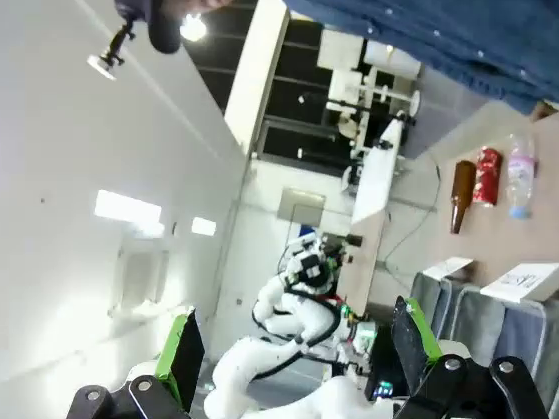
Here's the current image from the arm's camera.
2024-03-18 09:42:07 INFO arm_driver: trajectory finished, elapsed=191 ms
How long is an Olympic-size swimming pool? 50 metres
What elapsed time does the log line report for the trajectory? The log reports an elapsed time of 191 ms.
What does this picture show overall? A sideways view of a bright indoor workspace shows a white robot arm, a table with a red can and two bottles, grey bins, and part of a person in blue denim.
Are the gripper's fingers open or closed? Open, with a wide gap
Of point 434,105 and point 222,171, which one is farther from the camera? point 222,171
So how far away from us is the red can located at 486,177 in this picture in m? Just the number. 0.70
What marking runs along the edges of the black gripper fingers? A bright green strip runs along each finger.
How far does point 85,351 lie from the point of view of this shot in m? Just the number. 2.14
